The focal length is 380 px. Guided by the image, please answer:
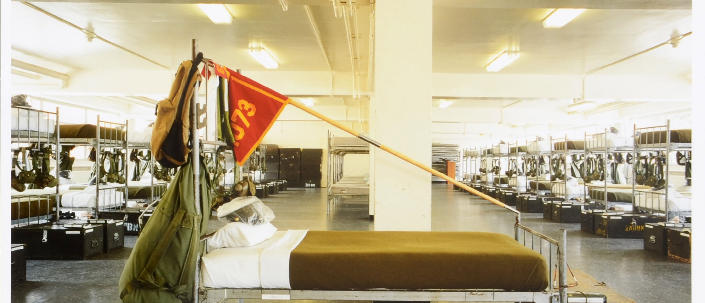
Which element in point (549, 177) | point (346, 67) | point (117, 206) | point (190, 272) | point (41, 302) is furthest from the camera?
point (549, 177)

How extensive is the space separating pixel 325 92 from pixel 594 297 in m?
9.05

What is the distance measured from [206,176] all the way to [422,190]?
2.07 m

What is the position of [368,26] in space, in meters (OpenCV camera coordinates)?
(0.31, -2.42, 7.24)

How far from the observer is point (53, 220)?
695 cm

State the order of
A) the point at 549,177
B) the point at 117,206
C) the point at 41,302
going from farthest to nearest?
the point at 549,177
the point at 117,206
the point at 41,302

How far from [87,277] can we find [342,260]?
3857mm

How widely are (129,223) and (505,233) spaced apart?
750 cm

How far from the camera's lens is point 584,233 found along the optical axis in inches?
316

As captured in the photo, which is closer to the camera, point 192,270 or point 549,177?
point 192,270

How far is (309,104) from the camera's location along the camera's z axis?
15016mm

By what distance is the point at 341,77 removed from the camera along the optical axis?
11.1 meters

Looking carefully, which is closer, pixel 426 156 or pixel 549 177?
pixel 426 156

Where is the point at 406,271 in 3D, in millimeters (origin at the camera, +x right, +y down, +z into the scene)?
(395, 879, 2742)

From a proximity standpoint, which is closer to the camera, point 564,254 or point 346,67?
point 564,254

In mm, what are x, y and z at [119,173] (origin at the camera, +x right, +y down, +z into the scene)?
(-4784, 444, 7703)

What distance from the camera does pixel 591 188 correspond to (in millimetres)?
11484

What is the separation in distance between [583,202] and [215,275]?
32.7 feet

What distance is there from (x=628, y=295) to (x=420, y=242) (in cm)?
282

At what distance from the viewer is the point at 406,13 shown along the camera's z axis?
3961 mm

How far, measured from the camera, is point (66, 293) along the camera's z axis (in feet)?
13.5

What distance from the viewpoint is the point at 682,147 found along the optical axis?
6.75m

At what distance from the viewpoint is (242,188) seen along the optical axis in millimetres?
3594
